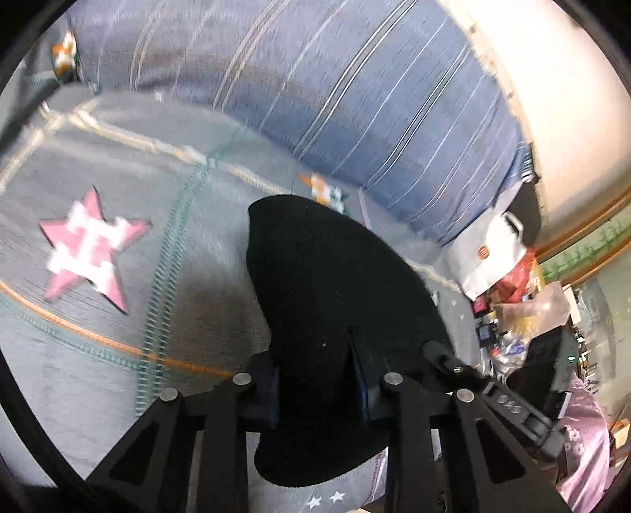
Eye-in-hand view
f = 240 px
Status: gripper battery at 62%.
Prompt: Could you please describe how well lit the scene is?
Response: The scene is well lit, with the bedding and the dark item clearly visible.

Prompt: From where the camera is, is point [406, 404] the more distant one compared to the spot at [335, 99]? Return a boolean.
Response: False

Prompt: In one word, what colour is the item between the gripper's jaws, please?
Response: Black

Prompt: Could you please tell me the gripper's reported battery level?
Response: The gripper's battery is reported to be at 62%.

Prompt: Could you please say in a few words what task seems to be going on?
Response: Picking up a black item from the bedding

